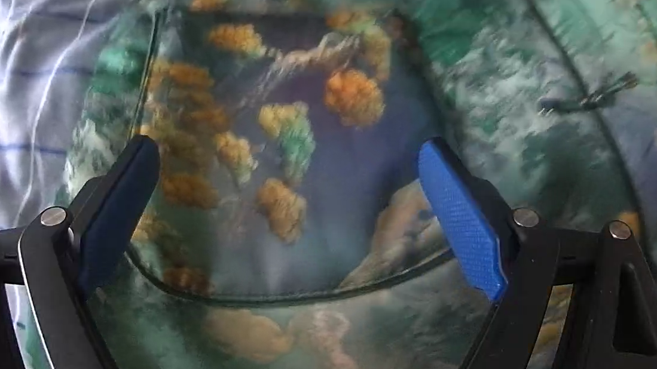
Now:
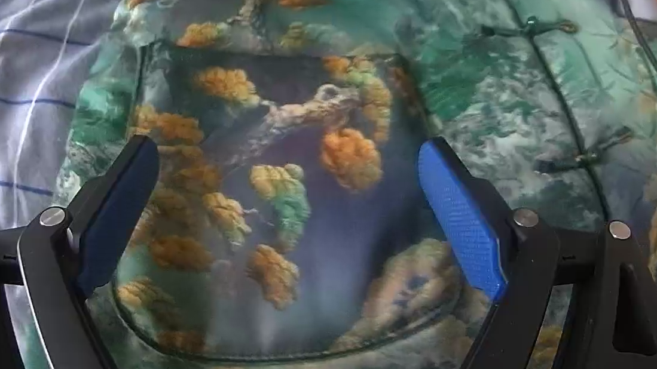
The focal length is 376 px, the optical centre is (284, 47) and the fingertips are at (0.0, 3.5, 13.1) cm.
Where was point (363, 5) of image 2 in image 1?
out of view
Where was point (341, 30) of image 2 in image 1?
out of view
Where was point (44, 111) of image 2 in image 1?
[64, 79]
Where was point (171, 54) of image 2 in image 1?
[184, 15]
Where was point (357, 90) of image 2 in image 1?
[358, 39]
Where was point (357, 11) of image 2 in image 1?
out of view
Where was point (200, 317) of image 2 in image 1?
[206, 255]
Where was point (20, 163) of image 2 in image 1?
[38, 127]
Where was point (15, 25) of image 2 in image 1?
[37, 8]
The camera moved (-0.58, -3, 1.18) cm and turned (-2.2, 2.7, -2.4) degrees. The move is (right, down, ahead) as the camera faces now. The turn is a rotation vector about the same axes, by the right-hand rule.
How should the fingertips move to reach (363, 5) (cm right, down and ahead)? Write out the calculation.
Same point in image 1: out of view, so can't triangulate
Depth by eye ≈ 21.7 cm
Right of the camera = (x - centre x) × depth / focal length = (363 - 284) × 21.7 / 376 = 4.6 cm
Down from the camera = (y - centre y) × depth / focal length = (5 - 47) × 21.7 / 376 = -2.4 cm
From the fingertips = (right, down, depth) - fingertips = (4.6, -2.4, 21.7) - (0.0, 3.5, 13.1) = (4.6, -5.9, 8.6) cm
Is that point where the fingertips would close? no
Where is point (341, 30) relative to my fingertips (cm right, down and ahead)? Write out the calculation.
Same point in image 1: out of view, so can't triangulate
Depth by eye ≈ 20.1 cm
Right of the camera = (x - centre x) × depth / focal length = (341 - 284) × 20.1 / 376 = 3.0 cm
Down from the camera = (y - centre y) × depth / focal length = (30 - 47) × 20.1 / 376 = -0.9 cm
From the fingertips = (right, down, depth) - fingertips = (3.0, -0.9, 20.1) - (0.0, 3.5, 13.1) = (3.0, -4.4, 7.0) cm
Is that point where the fingertips would close? no
